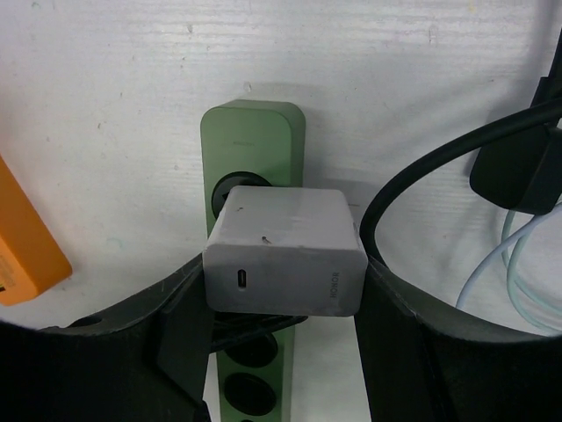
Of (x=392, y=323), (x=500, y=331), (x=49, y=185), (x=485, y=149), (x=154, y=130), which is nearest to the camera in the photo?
(x=500, y=331)

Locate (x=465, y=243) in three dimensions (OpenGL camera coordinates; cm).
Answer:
(9.4, -1.4, -18.2)

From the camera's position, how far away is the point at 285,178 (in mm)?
164

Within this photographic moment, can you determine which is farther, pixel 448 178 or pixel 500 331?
pixel 448 178

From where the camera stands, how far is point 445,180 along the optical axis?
6.78 inches

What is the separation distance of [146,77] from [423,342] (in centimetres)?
19.1

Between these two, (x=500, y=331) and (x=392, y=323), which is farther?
(x=392, y=323)

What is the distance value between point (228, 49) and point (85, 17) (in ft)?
0.278

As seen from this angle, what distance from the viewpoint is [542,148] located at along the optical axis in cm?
12.7

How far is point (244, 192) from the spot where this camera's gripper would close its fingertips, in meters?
0.034

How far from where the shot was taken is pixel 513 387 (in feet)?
0.161

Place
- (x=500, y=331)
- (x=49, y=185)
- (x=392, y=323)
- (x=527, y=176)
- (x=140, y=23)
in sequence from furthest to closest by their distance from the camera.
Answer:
(x=49, y=185), (x=140, y=23), (x=527, y=176), (x=392, y=323), (x=500, y=331)

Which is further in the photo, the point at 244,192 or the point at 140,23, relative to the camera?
the point at 140,23

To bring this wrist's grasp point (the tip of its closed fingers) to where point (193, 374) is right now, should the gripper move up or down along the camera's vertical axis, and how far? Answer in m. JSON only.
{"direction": "down", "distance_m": 0.030}

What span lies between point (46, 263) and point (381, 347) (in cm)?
25.2

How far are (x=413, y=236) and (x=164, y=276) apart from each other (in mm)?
169

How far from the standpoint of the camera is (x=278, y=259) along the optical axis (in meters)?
0.115

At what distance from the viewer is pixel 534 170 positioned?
129mm

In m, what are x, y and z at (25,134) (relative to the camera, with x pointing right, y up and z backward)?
(-0.174, 0.055, -0.227)

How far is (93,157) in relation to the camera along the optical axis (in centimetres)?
22.1

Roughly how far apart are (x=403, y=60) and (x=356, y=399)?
0.221 m

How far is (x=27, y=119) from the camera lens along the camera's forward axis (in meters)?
0.222

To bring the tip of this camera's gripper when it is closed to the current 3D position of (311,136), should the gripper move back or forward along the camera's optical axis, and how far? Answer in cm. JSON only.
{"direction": "forward", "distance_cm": 3.1}

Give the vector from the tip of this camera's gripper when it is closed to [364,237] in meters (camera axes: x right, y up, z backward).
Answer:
(0.036, 0.008, -0.005)

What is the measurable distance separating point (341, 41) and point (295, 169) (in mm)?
63

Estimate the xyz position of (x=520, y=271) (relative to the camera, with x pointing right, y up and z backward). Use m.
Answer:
(0.122, -0.029, -0.180)

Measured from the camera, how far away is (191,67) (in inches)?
7.17
